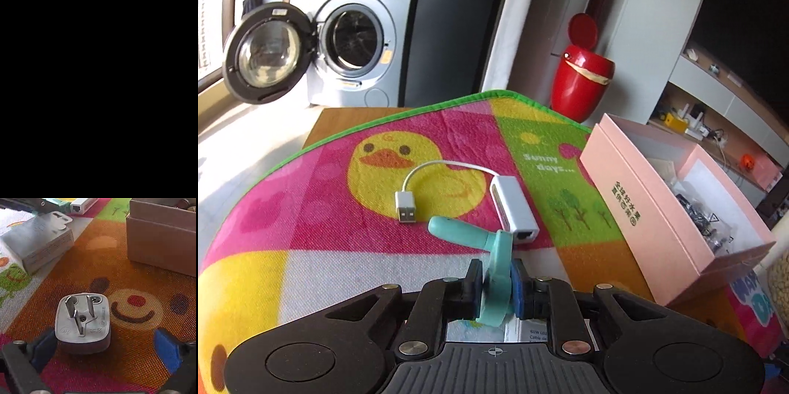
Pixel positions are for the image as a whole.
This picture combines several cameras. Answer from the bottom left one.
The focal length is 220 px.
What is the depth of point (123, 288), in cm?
20.6
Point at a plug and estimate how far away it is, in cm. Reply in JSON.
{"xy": [83, 323], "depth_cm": 13.9}
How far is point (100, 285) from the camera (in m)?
0.21
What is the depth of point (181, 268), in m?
0.21
